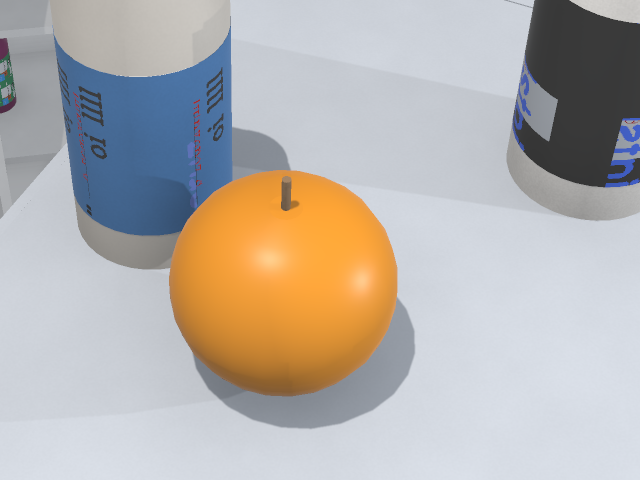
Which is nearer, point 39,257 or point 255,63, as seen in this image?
point 39,257

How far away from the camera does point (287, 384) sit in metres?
0.364

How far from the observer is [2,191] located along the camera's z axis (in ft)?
5.758

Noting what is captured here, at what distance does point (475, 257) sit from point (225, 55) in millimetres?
105

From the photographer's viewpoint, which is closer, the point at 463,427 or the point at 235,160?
the point at 463,427

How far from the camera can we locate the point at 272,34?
505 millimetres

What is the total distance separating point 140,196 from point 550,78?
0.128 m

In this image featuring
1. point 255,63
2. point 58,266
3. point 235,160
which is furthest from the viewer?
point 255,63

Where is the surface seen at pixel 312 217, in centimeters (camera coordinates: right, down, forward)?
(-0.2, -0.6, 35.9)

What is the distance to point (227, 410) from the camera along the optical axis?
0.385m

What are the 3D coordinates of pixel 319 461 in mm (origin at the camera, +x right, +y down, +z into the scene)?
(0, 60, 375)

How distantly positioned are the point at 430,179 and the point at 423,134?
22mm

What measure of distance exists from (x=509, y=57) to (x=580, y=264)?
0.340 ft

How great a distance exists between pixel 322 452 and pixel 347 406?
1.7 centimetres

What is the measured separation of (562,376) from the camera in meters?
0.399

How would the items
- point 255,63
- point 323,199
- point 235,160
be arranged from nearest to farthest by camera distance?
point 323,199 → point 235,160 → point 255,63

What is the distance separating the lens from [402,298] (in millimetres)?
417

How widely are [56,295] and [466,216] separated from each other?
0.434 ft

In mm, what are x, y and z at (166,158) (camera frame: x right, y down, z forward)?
(-44, -23, 390)

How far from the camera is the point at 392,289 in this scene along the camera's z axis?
1.216ft

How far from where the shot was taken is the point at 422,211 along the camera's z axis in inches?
17.47

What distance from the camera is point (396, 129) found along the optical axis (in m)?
0.471
